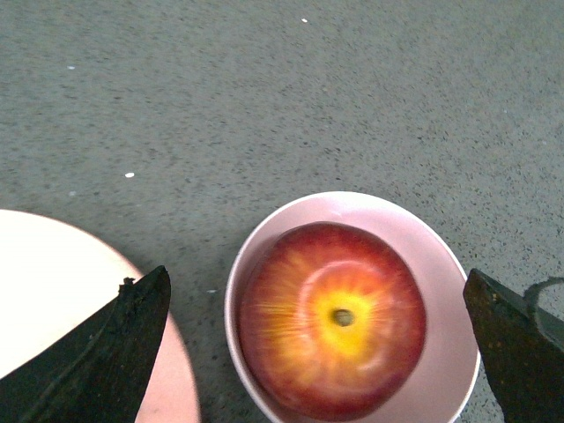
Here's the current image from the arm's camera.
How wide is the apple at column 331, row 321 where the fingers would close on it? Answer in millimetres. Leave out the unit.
70
